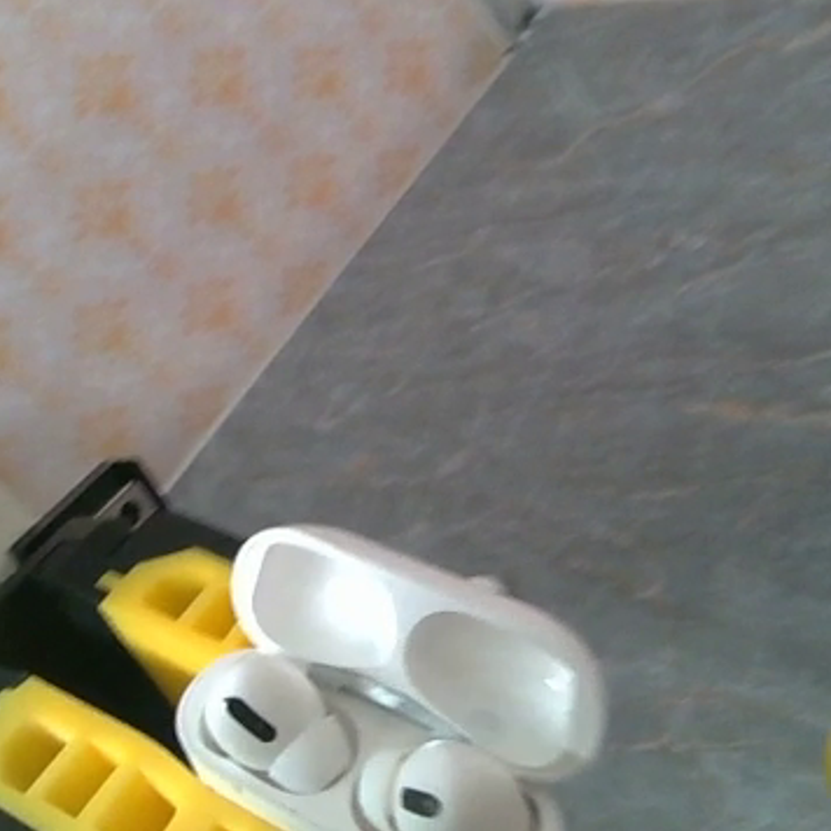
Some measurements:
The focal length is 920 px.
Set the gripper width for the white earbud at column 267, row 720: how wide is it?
0.6 inches.

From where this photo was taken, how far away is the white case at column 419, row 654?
5.0 inches.

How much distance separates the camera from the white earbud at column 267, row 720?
5.0 inches.

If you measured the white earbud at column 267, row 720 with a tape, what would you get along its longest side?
0.9 inches.

